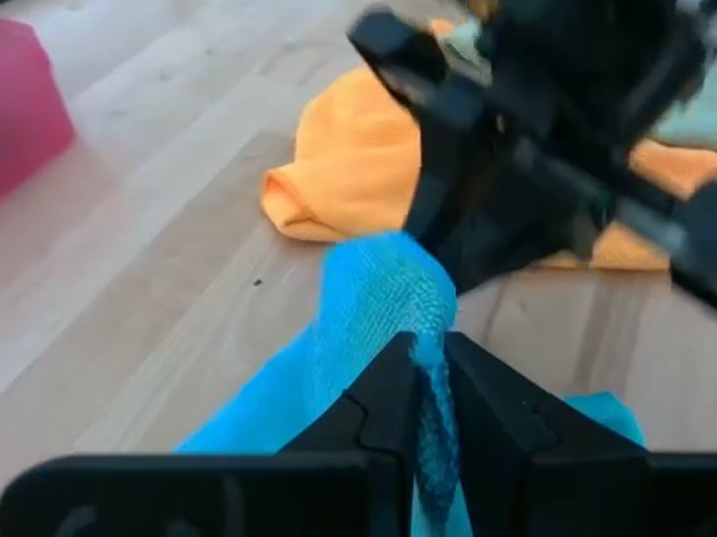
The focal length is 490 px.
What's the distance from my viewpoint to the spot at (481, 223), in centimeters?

The depth is 17.0 centimeters.

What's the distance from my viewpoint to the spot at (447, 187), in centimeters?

The depth is 17.1 centimeters.

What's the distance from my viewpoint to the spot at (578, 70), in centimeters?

The depth is 13.9 centimeters.

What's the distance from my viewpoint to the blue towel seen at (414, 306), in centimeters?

The depth is 11.5 centimeters.

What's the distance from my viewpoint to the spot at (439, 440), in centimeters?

The depth is 8.9 centimeters.

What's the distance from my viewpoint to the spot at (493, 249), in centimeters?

The depth is 17.3 centimeters.

